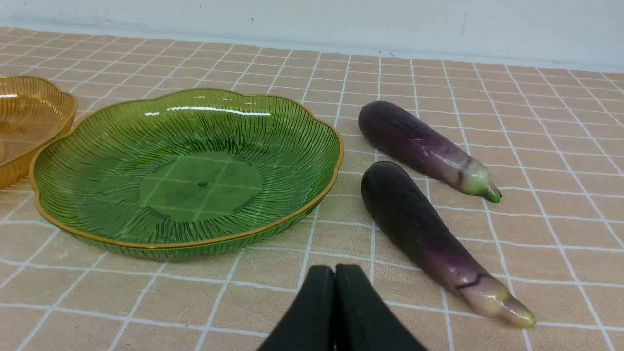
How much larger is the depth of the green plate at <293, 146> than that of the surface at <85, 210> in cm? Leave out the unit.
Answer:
8.1
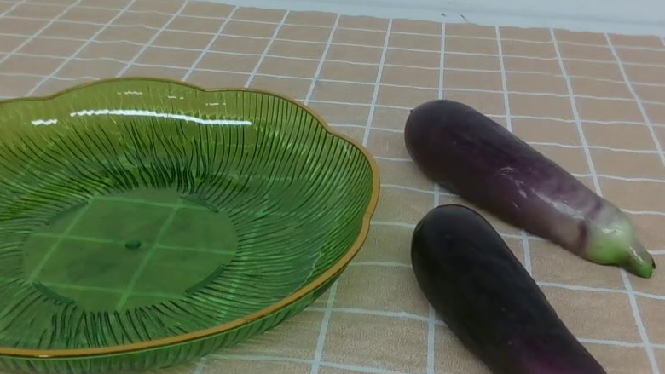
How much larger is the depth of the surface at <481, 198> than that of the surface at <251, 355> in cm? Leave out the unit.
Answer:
10.3
